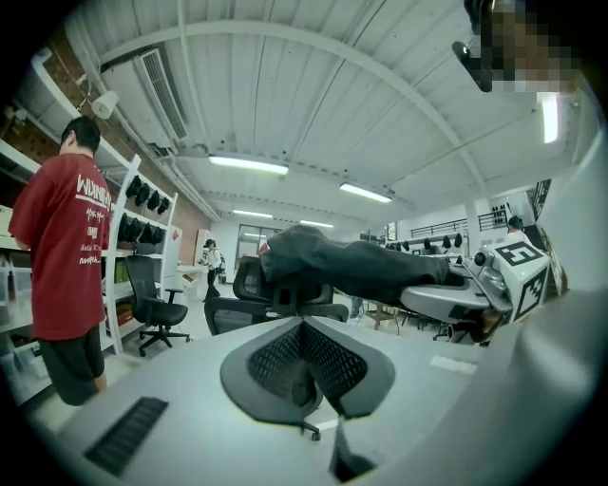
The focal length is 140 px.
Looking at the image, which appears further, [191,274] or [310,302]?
[191,274]

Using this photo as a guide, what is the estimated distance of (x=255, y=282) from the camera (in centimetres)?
44.2

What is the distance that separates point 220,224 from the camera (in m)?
5.202

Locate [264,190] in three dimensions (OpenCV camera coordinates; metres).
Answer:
(-1.074, -1.439, 3.686)

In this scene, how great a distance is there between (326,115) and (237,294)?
2112 mm

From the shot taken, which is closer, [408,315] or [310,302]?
[310,302]

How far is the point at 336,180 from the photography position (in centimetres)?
272.7

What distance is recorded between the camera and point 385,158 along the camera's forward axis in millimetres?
2027

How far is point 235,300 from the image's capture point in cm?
42.1

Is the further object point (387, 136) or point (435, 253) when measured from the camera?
point (435, 253)

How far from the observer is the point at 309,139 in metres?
1.892

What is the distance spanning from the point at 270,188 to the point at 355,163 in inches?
86.69

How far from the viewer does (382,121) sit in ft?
4.529

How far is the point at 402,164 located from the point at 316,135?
1583mm

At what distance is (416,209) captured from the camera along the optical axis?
136.99 inches

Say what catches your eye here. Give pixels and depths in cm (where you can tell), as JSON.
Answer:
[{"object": "chair", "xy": [249, 285], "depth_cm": 44.9}, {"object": "jacket", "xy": [352, 266]}]

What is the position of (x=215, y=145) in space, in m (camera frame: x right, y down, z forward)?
(-1.527, -1.679, 1.954)

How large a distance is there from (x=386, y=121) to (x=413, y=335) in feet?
10.918
